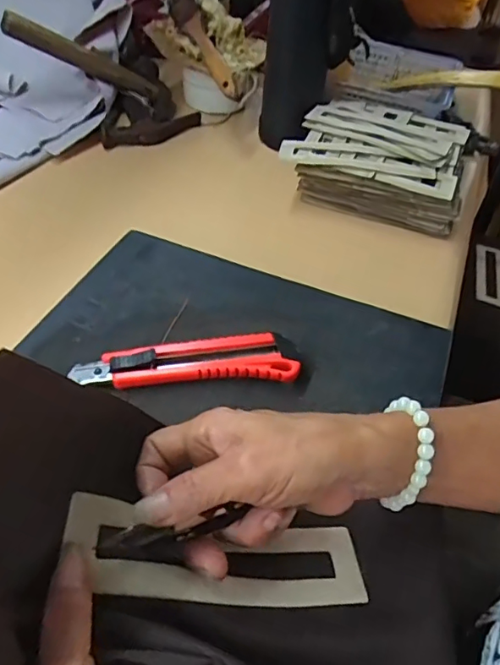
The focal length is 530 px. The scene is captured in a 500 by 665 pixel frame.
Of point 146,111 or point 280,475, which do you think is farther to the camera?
point 146,111

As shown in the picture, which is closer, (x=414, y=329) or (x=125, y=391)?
(x=125, y=391)

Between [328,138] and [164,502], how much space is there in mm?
438

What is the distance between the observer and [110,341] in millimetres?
390

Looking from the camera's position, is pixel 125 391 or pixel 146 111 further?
pixel 146 111

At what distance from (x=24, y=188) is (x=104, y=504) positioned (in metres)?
0.416

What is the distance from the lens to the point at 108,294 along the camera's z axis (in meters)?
0.421

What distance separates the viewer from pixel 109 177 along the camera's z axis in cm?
60.5

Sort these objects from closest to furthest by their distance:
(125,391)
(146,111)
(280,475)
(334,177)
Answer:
(280,475), (125,391), (334,177), (146,111)

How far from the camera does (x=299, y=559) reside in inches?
11.29

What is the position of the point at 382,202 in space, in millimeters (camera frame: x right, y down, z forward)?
(136, -133, 528)

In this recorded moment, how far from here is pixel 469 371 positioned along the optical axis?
0.643 meters

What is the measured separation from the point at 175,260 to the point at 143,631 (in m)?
0.294

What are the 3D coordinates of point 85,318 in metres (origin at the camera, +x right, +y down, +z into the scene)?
(-0.124, -0.011, 0.406)

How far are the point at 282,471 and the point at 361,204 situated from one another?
0.380 m

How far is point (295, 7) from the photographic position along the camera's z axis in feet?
1.750

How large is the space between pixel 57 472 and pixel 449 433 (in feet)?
0.627

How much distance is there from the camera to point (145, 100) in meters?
0.655

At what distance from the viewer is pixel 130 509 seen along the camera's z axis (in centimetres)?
25.6

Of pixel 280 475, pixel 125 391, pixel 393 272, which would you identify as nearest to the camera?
pixel 280 475

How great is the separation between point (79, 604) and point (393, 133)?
51.9cm

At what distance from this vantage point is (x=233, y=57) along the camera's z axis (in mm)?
636

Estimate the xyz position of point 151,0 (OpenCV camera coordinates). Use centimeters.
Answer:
(-13.2, -44.8, 70.4)
